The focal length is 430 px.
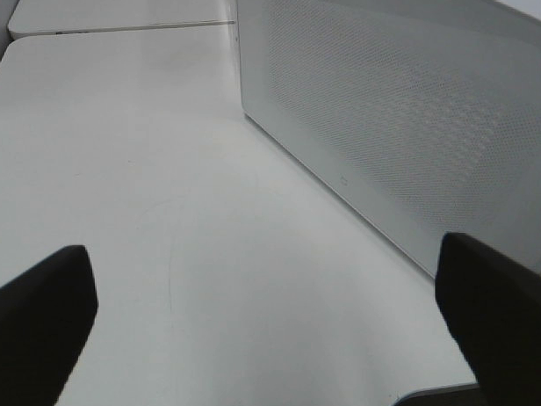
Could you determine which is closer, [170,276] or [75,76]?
[170,276]

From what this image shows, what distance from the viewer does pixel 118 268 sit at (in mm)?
414

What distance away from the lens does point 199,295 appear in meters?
0.40

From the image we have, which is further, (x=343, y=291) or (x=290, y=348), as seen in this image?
(x=343, y=291)

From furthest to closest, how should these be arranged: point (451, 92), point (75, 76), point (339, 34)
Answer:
point (75, 76)
point (339, 34)
point (451, 92)

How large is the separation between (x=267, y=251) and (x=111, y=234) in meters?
0.16

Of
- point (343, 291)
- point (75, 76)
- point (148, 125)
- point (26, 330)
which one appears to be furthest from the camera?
point (75, 76)

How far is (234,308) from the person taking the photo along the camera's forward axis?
390mm

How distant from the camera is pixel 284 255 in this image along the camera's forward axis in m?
0.42

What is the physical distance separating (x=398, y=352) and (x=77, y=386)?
0.845ft

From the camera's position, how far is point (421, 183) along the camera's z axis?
343 mm

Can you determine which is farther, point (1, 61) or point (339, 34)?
point (1, 61)

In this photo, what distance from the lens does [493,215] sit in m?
0.30

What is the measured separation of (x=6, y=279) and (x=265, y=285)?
24.0cm

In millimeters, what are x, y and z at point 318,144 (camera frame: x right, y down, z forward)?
(49, -59, 437)

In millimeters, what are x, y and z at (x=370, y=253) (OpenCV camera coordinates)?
(96, 49, 423)

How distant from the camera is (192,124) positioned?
0.54 meters

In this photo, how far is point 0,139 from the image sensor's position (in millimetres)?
522

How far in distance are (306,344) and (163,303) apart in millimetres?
131

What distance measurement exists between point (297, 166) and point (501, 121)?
0.843ft

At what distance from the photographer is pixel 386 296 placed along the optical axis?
1.299 feet

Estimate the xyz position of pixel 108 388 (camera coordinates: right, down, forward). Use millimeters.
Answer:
(-127, 145, 349)

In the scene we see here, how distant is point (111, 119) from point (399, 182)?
0.37m
